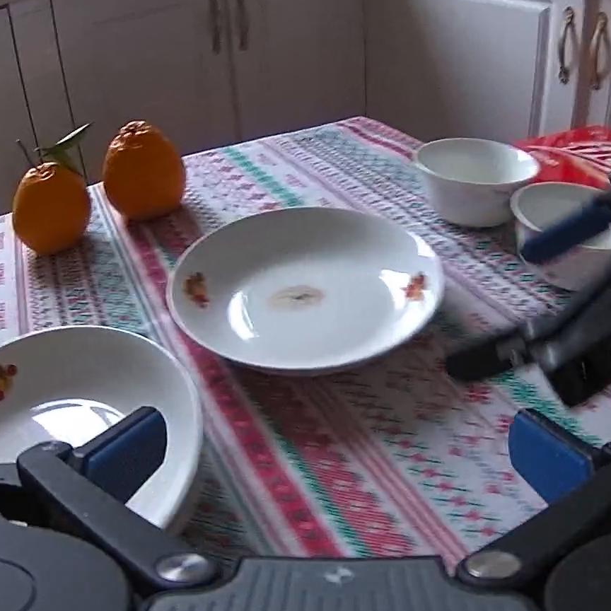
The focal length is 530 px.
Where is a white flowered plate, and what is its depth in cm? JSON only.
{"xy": [291, 289], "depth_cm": 38.8}
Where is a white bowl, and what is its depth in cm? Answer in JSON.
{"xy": [539, 206], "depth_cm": 40.7}
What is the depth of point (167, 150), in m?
0.459
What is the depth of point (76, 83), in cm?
92.5
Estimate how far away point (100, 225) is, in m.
0.481
